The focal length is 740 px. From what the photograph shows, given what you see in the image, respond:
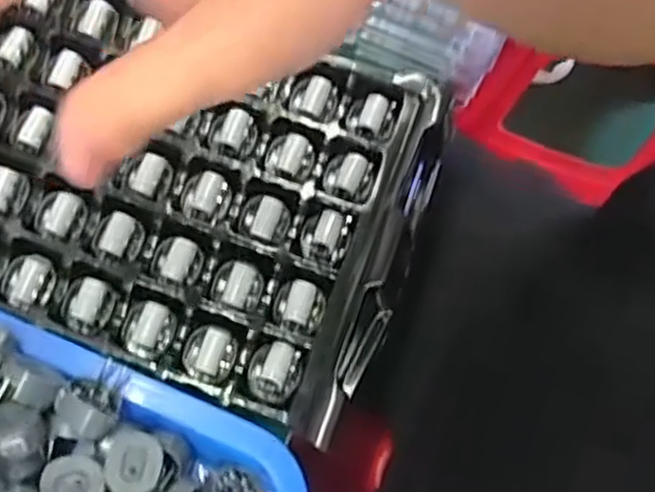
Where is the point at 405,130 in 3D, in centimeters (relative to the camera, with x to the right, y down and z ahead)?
(3.8, -6.1, 40.3)

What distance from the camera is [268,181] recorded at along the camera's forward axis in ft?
1.265

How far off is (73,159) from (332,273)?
19.1cm

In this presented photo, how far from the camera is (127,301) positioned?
14.03 inches

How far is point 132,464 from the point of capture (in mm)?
313

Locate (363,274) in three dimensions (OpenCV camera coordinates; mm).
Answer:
(16, 16, 383)

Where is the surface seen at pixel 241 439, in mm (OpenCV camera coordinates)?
(-42, 90, 336)

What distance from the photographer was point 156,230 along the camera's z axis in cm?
37.2

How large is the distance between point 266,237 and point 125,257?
0.239ft

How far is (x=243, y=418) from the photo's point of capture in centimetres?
33.9

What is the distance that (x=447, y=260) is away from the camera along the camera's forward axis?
21.28 inches

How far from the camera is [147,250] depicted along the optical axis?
370 mm

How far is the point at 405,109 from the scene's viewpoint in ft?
1.332

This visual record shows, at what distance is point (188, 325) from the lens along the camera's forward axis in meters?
0.358

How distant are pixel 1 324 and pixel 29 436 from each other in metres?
0.058
